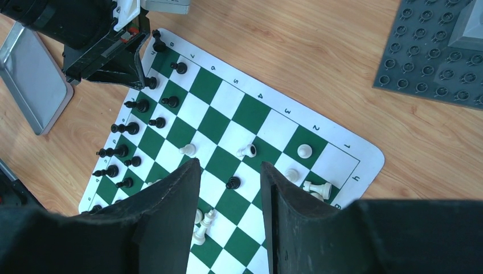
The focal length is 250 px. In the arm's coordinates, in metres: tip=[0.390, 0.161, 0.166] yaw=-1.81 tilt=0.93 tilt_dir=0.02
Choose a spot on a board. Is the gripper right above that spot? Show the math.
Board: at (232, 113)
Going straight down, the gripper lands at: (276, 152)
Gap right in the image: about -0.055 m
Gap up in the image: about 0.047 m
Image right, in the arm's axes = (cos(yaw), sin(yaw)) = (cos(-1.81), sin(-1.81)) = (-0.237, -0.972)
Image up, in the arm's axes = (-sin(yaw), cos(yaw)) = (0.972, -0.237)
Move = gap right * image right + gap up * image up = -0.055 * (-0.237, -0.972) + 0.047 * (0.972, -0.237) = (0.059, 0.042) m
Target = tip + move = (0.390, 0.161) + (0.059, 0.042) = (0.449, 0.203) m
Distance to move = sqrt(0.059^2 + 0.042^2) = 0.072 m
Lined up (within 0.02 m)? 0.072 >= 0.02, so no
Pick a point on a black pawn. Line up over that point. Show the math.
Black pawn: at (180, 67)
Going straight down, the gripper lands at: (276, 152)
Gap right in the image: about -0.125 m
Gap up in the image: about 0.111 m
Image right, in the arm's axes = (cos(yaw), sin(yaw)) = (cos(-1.81), sin(-1.81)) = (-0.237, -0.972)
Image up, in the arm's axes = (-sin(yaw), cos(yaw)) = (0.972, -0.237)
Move = gap right * image right + gap up * image up = -0.125 * (-0.237, -0.972) + 0.111 * (0.972, -0.237) = (0.138, 0.095) m
Target = tip + move = (0.390, 0.161) + (0.138, 0.095) = (0.528, 0.256) m
Distance to move = sqrt(0.138^2 + 0.095^2) = 0.168 m
Lined up to begin with (within 0.02 m)? 0.168 >= 0.02, so no
